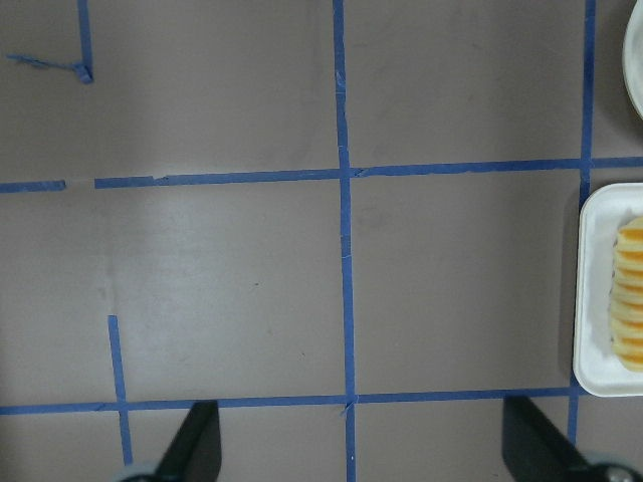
Move the jaws to point at the plate at column 615, row 205: how far each way?
A) left: 28.1 centimeters, then up: 6.5 centimeters
B) right: 28.1 centimeters, then up: 6.5 centimeters
C) right: 28.1 centimeters, then down: 6.5 centimeters
D) left: 28.1 centimeters, then down: 6.5 centimeters
B) right: 28.1 centimeters, then up: 6.5 centimeters
Tool tip moves 80 centimeters along its heading. Still short of the plate at column 615, row 205 afterwards?
A) No
B) Yes
A) No
